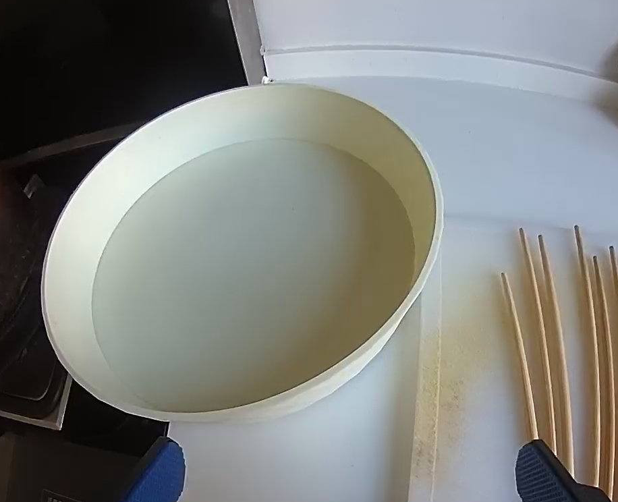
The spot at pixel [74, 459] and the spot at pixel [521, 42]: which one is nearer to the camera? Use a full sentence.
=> Between the spot at pixel [74, 459] and the spot at pixel [521, 42], the one that comes first in depth is the spot at pixel [74, 459].
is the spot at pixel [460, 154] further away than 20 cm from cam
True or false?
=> true
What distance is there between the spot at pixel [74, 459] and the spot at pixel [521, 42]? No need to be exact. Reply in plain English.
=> Straight-line distance, the spot at pixel [74, 459] to the spot at pixel [521, 42]: 62 cm.
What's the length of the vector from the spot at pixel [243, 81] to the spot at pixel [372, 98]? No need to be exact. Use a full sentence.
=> The direct distance between the spot at pixel [243, 81] and the spot at pixel [372, 98] works out to 14 cm.
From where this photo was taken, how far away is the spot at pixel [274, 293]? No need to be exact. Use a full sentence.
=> From the viewpoint of this photo, the spot at pixel [274, 293] is 28 cm away.
